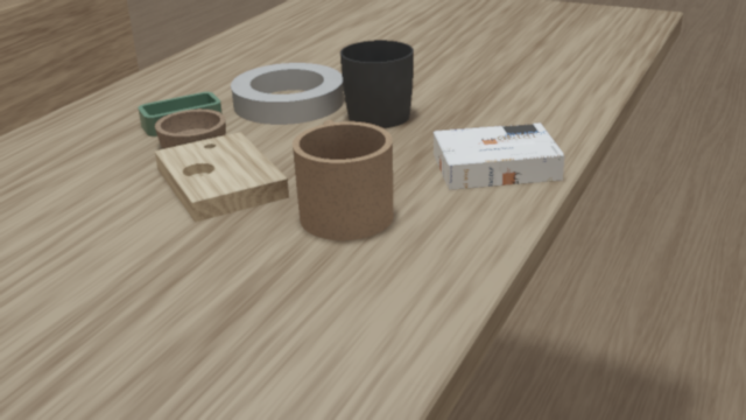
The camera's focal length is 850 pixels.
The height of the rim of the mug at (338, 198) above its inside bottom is 5.6 centimetres.
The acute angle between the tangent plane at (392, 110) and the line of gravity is 6°.
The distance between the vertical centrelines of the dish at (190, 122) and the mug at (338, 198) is 21.0 centimetres.
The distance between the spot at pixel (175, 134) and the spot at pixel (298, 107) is 12.6 centimetres.
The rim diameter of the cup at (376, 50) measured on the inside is 6.7 centimetres.
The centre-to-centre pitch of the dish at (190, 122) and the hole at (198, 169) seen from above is 9.7 centimetres.
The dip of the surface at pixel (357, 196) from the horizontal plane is 90°.
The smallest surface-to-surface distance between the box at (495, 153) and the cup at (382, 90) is 7.2 centimetres.
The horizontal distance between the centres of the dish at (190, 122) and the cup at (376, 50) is 18.1 centimetres.
